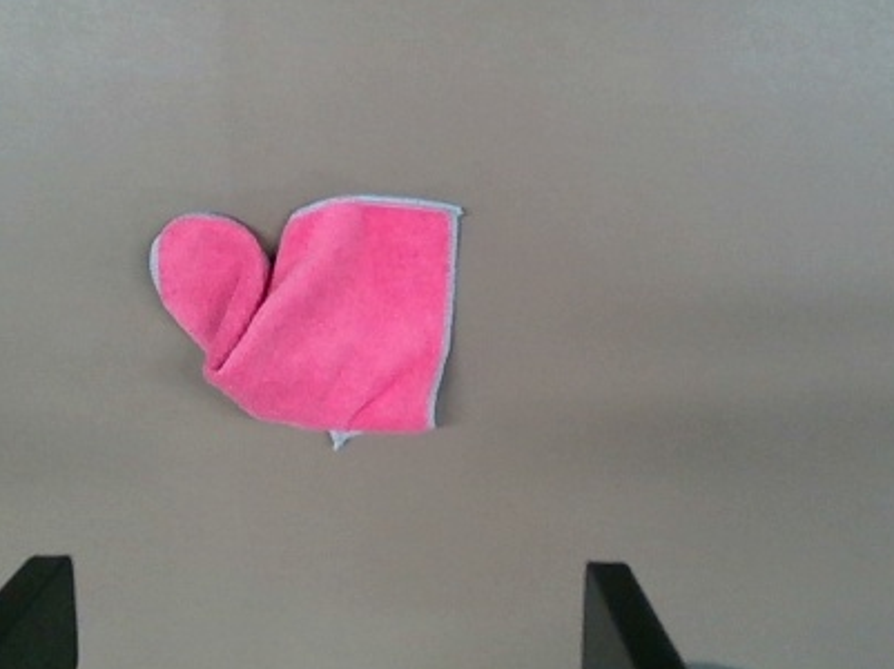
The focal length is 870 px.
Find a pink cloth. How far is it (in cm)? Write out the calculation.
Position in the image: (328, 340)
Edges: (171, 310), (451, 328)
Apparent span = sqrt((451 - 171)^2 + (328 - 310)^2) = 281 px
True span: about 17.7 cm
Distance from the camera = focal length * true span / apparent span = 870 * 17.7 / 281 = 54.8 cm
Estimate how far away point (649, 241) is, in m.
0.546
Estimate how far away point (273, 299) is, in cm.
53.3
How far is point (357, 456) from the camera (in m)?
0.574
